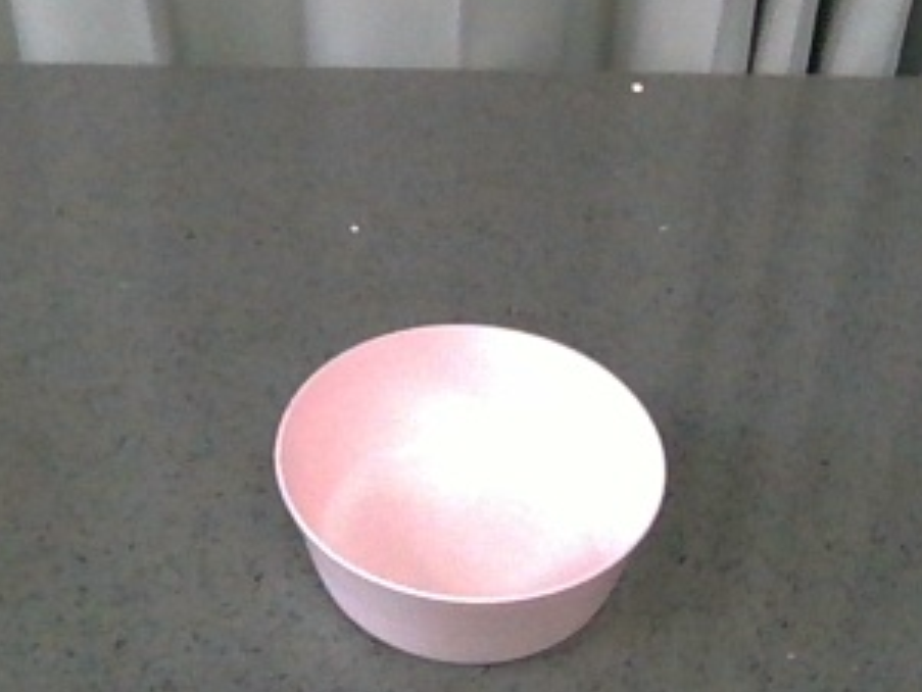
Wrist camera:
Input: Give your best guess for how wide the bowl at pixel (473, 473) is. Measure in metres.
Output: 0.120 metres.
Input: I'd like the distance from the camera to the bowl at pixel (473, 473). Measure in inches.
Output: 17.2 inches.
